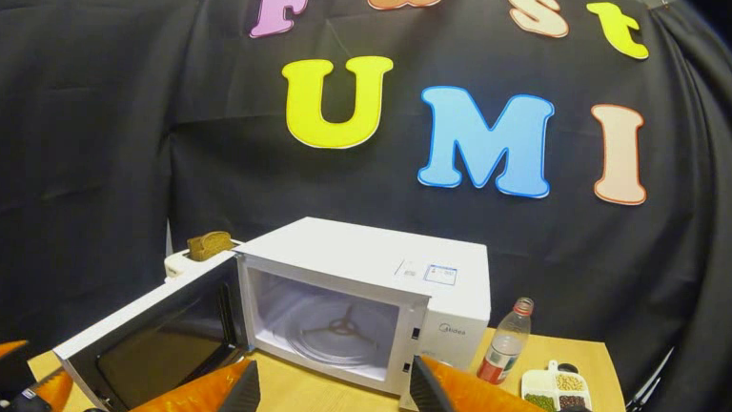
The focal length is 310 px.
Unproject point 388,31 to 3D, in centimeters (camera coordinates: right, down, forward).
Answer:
(8.1, -58.1, 75.9)

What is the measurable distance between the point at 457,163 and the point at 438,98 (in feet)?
0.649

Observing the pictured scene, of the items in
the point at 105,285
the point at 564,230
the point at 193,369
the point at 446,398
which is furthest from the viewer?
the point at 105,285

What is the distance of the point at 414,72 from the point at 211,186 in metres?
0.721

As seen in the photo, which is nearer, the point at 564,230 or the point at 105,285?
the point at 564,230

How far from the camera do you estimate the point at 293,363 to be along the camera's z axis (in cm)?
47.7

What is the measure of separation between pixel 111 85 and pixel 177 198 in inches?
24.58

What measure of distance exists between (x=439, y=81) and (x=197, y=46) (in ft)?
2.722

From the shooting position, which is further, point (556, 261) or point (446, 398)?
point (556, 261)

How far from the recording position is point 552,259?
0.652 metres

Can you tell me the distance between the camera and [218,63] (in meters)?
0.853

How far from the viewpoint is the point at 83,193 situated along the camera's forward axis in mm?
751

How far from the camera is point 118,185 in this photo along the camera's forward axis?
792mm

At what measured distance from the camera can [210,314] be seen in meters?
0.401

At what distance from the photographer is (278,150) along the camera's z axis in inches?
34.63

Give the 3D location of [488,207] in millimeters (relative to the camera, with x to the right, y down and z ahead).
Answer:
(303, -2, 712)

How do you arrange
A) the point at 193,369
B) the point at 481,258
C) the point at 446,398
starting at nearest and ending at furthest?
the point at 446,398
the point at 193,369
the point at 481,258

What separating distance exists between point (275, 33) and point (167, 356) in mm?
1045

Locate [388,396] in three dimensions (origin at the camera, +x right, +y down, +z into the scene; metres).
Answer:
(0.047, 0.356, 0.417)

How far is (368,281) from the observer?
0.393 meters

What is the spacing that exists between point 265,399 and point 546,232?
728 mm

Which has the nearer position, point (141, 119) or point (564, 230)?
point (564, 230)

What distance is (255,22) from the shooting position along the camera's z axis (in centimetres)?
83.3
